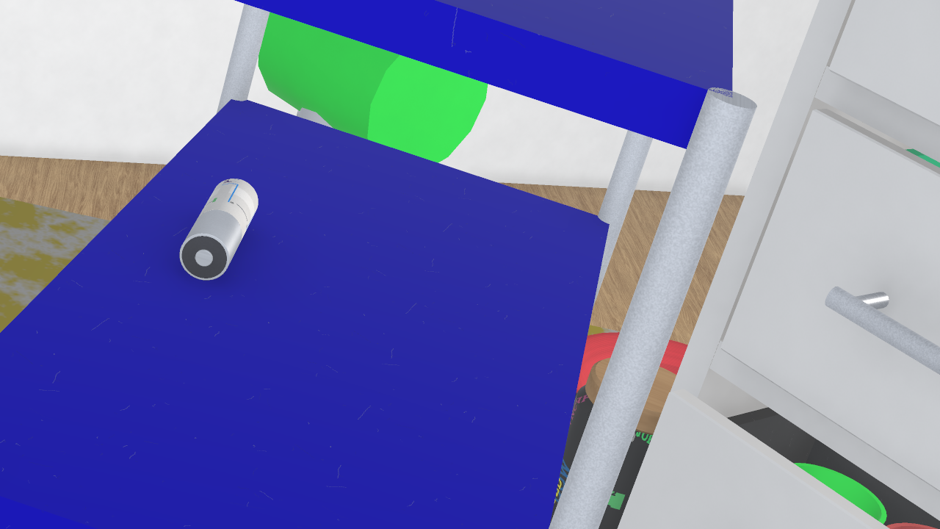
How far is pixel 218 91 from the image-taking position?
3.64 metres

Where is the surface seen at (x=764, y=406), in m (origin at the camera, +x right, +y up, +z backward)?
(0.170, -0.082, -1.031)

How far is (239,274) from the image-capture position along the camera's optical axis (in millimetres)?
765

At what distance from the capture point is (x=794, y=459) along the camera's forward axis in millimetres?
1048

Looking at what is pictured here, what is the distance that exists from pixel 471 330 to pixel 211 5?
9.373ft

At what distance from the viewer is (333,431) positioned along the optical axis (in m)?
0.67

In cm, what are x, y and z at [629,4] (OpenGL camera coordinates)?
(4.9, 8.0, -55.3)

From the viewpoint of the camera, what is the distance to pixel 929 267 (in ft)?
2.80

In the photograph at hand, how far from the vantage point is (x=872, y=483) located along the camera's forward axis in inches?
40.57

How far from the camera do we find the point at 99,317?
0.69m

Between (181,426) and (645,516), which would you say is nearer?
(181,426)

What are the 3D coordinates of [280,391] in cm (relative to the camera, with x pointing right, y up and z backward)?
(-7.2, -4.8, -68.1)

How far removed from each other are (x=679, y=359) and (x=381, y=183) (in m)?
0.47

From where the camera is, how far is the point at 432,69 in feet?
3.61

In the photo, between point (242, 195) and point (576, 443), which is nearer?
point (242, 195)

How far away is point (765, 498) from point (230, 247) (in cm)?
31.1

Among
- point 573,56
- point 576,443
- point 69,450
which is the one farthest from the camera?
point 576,443

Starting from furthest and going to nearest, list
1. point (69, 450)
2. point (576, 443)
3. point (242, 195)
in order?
point (576, 443), point (242, 195), point (69, 450)

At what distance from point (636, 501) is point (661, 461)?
0.096 ft

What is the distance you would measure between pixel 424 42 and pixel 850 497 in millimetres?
614

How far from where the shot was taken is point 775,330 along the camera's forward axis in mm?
917

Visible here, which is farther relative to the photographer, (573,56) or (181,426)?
(181,426)

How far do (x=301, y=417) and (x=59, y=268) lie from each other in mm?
582
